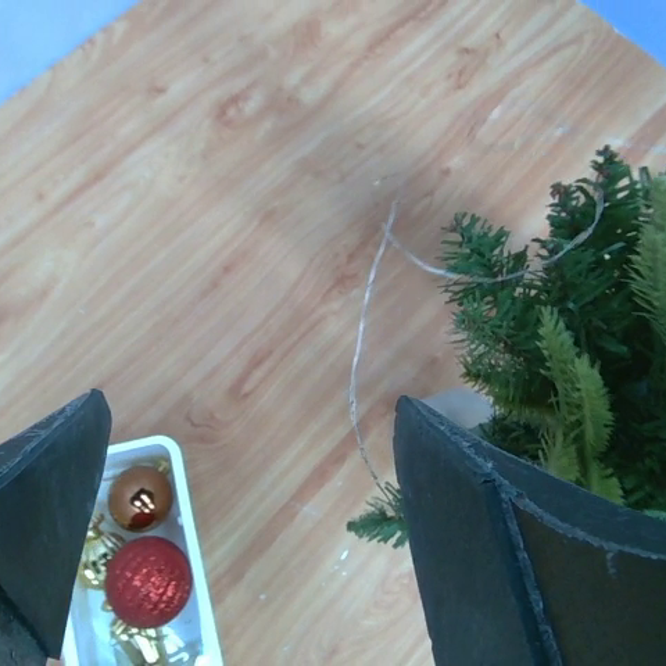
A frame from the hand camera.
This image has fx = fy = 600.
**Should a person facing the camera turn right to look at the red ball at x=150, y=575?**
Yes.

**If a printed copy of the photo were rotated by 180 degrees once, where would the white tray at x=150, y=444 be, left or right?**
Right.

